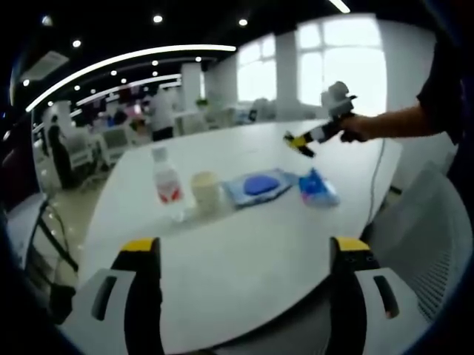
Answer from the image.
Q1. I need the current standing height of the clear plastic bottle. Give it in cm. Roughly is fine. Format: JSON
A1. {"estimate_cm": 16}

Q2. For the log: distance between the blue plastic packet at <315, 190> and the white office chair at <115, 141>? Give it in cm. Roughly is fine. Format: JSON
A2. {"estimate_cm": 245}

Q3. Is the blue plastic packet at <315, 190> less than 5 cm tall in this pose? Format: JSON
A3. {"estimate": true}

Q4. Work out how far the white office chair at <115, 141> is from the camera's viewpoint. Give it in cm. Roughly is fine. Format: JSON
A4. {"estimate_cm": 168}

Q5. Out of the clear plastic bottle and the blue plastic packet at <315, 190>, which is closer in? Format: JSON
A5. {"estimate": "clear plastic bottle"}

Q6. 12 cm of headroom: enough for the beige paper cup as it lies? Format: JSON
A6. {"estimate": true}

